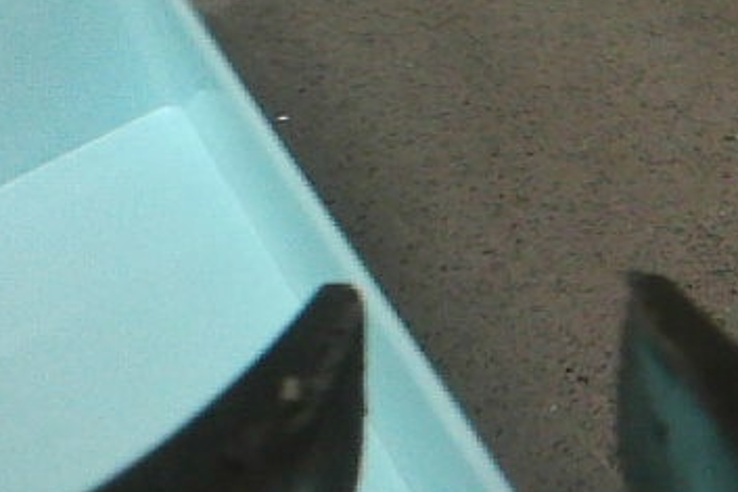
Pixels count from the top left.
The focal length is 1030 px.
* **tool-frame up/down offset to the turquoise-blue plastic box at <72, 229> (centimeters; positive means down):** 11.3
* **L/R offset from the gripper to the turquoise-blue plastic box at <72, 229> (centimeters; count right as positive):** -15.6
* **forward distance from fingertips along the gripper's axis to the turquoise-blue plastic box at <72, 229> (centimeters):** 26.6
